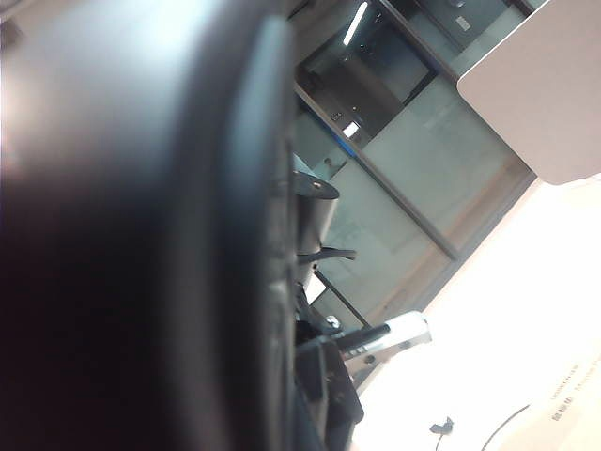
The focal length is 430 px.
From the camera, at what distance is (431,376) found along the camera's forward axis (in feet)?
2.487

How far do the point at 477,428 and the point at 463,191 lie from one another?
323.7 cm

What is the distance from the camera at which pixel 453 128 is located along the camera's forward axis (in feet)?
11.781

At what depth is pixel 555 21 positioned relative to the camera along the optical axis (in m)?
0.657

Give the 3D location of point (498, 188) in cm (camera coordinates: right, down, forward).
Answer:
(161.0, -29.9, 359.1)

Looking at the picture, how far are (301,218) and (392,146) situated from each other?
3411 millimetres

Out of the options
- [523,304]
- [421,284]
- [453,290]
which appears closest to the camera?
[523,304]

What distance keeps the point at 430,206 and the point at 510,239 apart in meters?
2.649

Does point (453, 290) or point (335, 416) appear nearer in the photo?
point (335, 416)

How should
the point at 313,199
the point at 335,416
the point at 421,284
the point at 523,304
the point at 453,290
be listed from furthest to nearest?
the point at 421,284 → the point at 453,290 → the point at 523,304 → the point at 313,199 → the point at 335,416

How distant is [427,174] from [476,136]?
1.744ft

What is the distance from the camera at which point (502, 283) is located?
0.824 metres

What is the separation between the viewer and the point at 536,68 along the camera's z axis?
0.746 meters

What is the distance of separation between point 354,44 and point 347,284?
6.599ft

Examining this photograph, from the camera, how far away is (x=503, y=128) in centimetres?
91.3

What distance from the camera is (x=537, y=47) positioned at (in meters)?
0.714

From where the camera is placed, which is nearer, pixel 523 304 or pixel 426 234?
pixel 523 304

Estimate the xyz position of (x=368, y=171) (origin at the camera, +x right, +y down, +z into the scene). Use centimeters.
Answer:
(52.1, -43.8, 354.6)

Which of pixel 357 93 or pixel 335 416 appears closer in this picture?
pixel 335 416

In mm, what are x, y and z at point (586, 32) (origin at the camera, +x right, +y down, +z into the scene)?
(420, -287, 638)

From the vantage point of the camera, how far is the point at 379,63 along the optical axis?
3.620m

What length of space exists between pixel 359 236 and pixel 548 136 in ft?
8.773

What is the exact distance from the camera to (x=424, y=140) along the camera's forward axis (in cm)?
356.7
